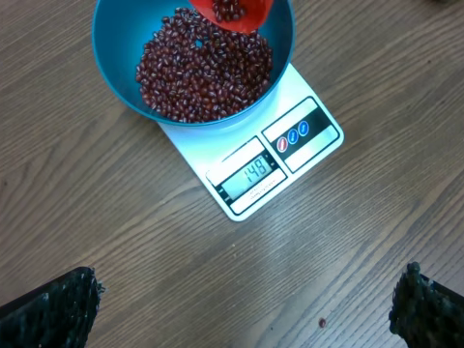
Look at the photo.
| side shift to align with the white scale located at (275, 156) | right 24 mm |
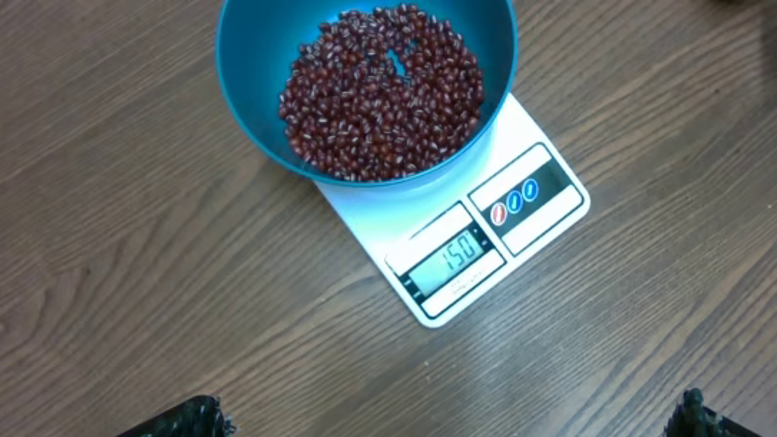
| side shift to align with the white scale located at (480, 235) | right 19 mm |
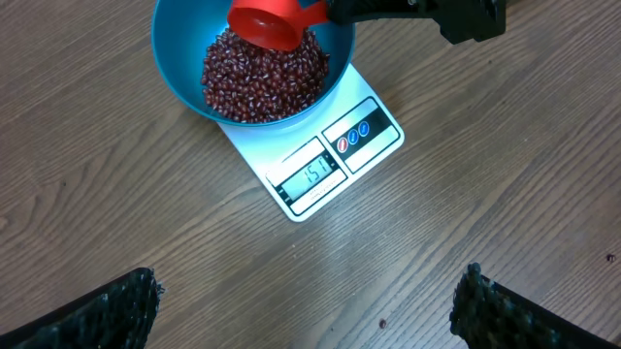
| side shift to align with the blue bowl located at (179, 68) | left 119 mm |
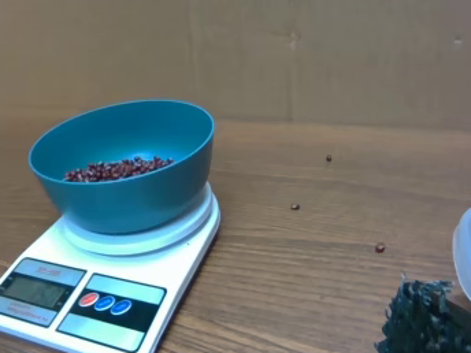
| side shift to align with the bowl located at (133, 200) | left 35 mm |
